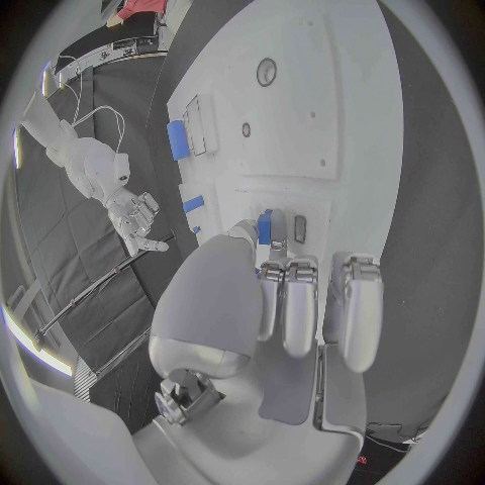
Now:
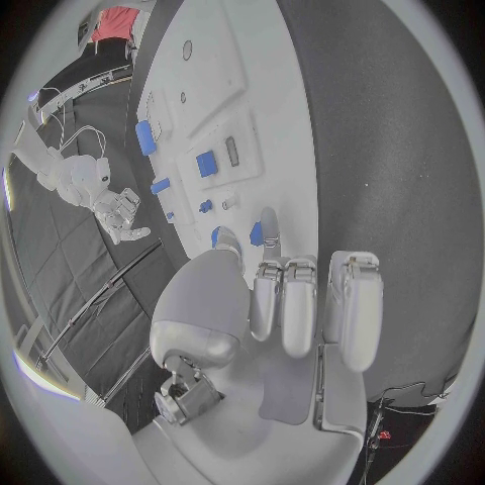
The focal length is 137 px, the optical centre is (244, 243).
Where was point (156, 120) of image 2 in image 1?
[199, 135]
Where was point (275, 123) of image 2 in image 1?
[353, 230]
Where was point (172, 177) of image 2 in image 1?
[207, 198]
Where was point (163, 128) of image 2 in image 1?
[207, 148]
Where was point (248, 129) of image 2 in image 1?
[325, 221]
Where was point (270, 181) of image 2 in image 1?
[327, 268]
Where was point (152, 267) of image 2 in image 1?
[159, 253]
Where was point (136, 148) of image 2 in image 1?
[161, 139]
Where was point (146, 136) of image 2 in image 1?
[179, 141]
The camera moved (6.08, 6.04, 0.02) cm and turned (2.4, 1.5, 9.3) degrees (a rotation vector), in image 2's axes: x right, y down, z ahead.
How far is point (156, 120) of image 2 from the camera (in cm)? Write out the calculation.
Match in image 1: (199, 135)
Lens distortion: too large to triangulate
Estimated depth ~ 17.0 cm
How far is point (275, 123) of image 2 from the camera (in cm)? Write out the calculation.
Match in image 1: (353, 230)
Lens distortion: too large to triangulate
Estimated depth ~ 9.6 cm
